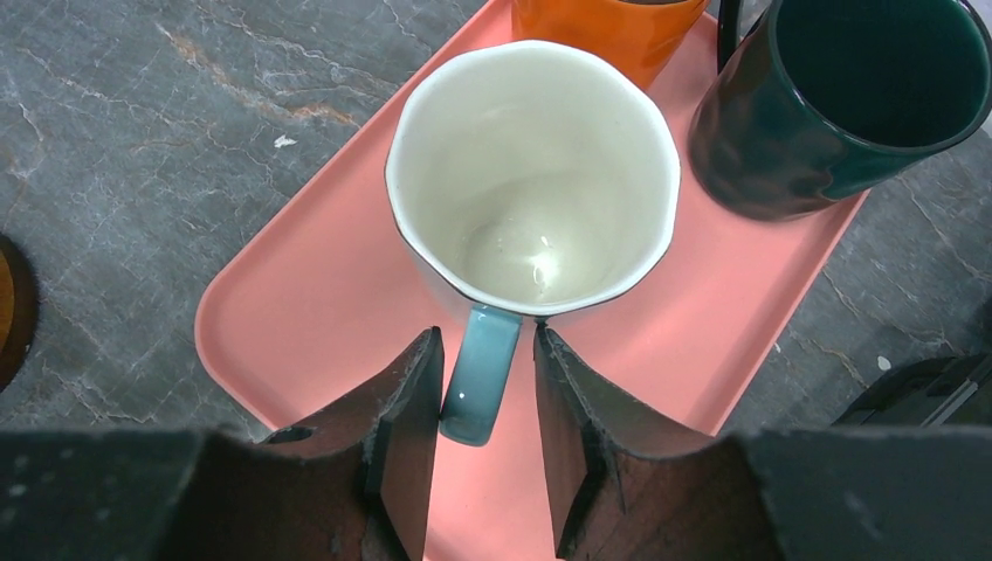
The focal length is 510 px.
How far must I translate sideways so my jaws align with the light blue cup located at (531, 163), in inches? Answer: Around 0.6 in right.
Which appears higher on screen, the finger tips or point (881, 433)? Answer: In the image, the finger tips appear higher than point (881, 433).
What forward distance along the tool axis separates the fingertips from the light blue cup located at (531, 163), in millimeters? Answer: Roughly 69 mm.
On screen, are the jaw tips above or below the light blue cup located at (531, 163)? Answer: The jaw tips appear below the light blue cup located at (531, 163) in the camera image.
